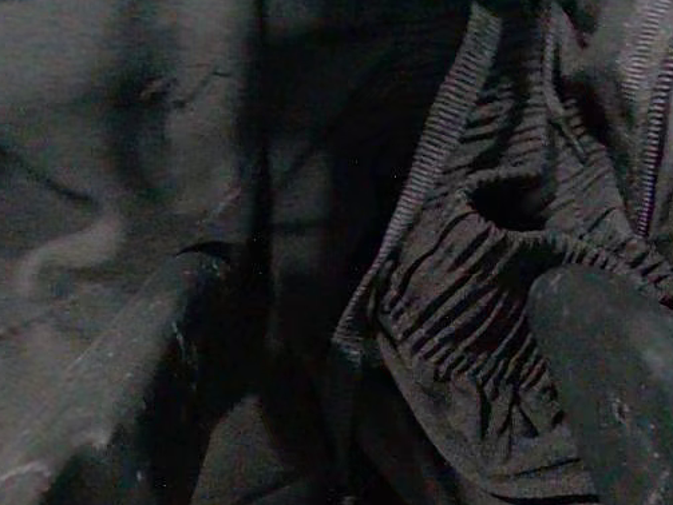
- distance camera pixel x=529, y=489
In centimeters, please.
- 10.0 centimeters.
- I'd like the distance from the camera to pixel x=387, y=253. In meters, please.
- 0.099 meters.
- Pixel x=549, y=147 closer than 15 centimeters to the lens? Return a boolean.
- True
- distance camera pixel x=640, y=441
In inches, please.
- 2.5 inches.
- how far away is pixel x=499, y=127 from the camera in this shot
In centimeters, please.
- 10.0 centimeters.
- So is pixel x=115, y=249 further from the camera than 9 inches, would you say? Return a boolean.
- False
